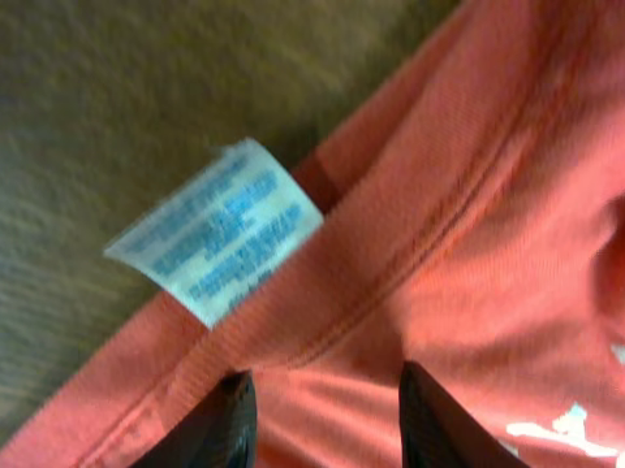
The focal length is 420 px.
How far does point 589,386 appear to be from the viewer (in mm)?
127

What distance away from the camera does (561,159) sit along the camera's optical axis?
9.7cm

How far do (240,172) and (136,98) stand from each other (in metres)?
0.024

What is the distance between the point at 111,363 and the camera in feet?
0.309

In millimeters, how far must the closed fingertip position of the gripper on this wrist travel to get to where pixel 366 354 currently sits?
14

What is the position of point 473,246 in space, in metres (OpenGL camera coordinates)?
(0.039, -0.003, -0.101)

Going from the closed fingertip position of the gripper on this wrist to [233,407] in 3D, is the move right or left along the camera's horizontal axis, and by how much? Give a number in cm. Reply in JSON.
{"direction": "left", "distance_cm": 1.7}

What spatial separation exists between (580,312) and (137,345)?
11.9cm

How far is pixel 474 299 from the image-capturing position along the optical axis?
10.7cm

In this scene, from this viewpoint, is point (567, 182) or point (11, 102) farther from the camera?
point (567, 182)

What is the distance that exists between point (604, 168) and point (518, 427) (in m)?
0.081

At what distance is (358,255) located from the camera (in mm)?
96

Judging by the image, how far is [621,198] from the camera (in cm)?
11.2

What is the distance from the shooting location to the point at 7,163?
8.1cm

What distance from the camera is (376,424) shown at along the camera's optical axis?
0.370 ft

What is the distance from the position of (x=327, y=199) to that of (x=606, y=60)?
71 mm

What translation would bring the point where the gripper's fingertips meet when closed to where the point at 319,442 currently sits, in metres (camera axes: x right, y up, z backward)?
(-0.001, -0.022, -0.017)

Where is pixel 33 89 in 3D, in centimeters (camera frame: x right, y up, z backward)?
(-5.1, 2.6, -7.8)

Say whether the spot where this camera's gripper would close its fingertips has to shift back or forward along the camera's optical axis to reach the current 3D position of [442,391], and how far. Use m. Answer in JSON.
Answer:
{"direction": "back", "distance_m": 0.019}

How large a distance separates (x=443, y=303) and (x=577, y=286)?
4.3cm

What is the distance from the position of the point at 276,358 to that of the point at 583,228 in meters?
0.086

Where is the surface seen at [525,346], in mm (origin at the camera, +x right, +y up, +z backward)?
(61, -32, -118)

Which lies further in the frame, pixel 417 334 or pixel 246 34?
pixel 417 334

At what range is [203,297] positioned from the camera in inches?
3.57
